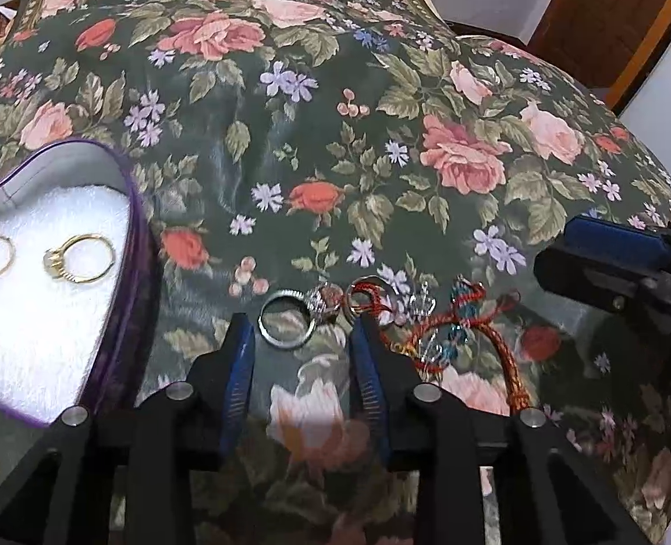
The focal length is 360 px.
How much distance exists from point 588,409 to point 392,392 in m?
0.113

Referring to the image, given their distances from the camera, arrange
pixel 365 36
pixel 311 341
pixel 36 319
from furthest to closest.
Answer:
1. pixel 365 36
2. pixel 311 341
3. pixel 36 319

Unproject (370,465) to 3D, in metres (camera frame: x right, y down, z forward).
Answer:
(0.013, 0.066, 0.109)

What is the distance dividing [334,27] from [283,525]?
26.0 cm

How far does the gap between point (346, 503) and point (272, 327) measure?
2.68 inches

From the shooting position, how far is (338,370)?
123 mm

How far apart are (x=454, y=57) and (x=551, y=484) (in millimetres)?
247

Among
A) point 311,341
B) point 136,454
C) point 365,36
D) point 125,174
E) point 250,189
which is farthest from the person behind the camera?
point 365,36

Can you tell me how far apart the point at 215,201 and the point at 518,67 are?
0.785 ft

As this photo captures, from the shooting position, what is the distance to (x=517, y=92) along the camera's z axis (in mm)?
202

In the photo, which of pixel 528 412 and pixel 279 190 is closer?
pixel 528 412

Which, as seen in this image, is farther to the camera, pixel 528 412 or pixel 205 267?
pixel 205 267

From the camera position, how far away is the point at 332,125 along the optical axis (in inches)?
6.54

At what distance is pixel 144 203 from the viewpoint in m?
0.134

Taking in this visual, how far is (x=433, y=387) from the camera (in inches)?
3.30

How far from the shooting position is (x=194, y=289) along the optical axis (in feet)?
0.402

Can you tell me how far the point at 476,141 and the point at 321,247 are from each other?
12.1 cm

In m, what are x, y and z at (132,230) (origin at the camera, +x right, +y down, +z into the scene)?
(-0.062, -0.012, 0.096)

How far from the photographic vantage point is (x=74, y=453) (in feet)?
0.165

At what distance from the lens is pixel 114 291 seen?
8.6 cm

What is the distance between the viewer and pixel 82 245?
9.4 cm

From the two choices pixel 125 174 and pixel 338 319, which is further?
pixel 338 319

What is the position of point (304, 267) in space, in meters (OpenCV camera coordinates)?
(-0.012, -0.002, 0.138)
